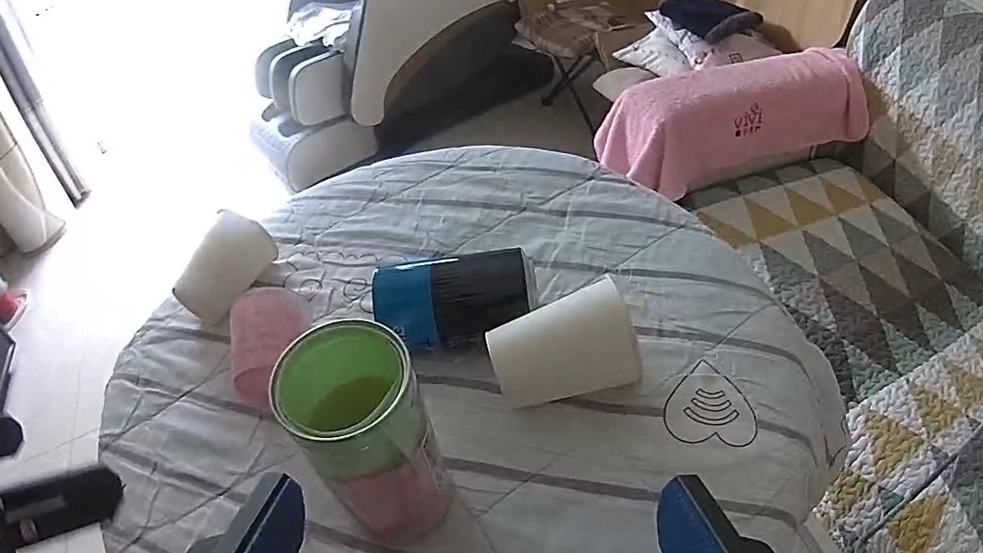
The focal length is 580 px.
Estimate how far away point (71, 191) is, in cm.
225.8
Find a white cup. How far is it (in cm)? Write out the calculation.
Pixel: (573, 347)
Edge pixels: (495, 371), (632, 325)
Apparent size = sqrt((632 - 495)^2 + (371 - 325)^2) = 145 px
Physical size ≈ 8.6 cm
Distance from the camera = focal length * physical size / apparent size = 580 * 8.6 / 145 = 34.4 cm
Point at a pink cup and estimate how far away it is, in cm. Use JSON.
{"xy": [267, 317], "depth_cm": 39.8}
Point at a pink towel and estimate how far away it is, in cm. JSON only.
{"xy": [672, 132], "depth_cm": 89.6}
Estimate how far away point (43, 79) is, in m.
1.930
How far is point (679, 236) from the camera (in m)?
0.464
